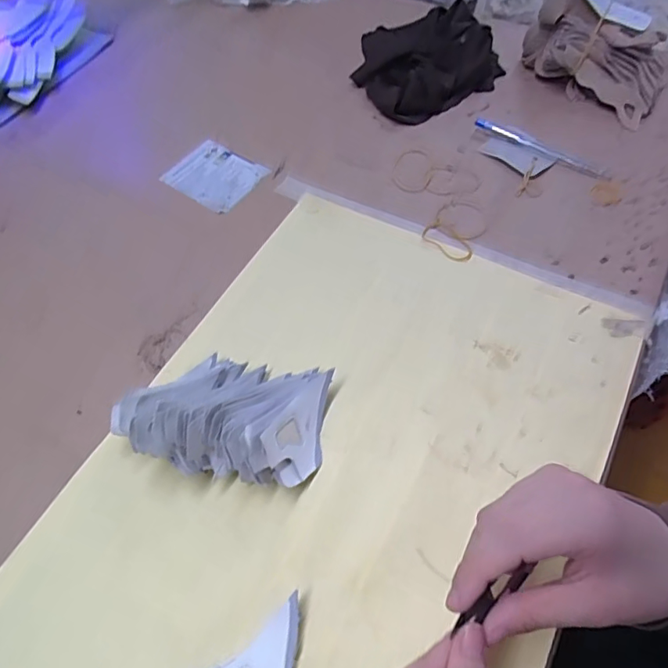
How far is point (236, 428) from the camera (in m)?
0.33
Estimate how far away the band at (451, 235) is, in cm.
45.3
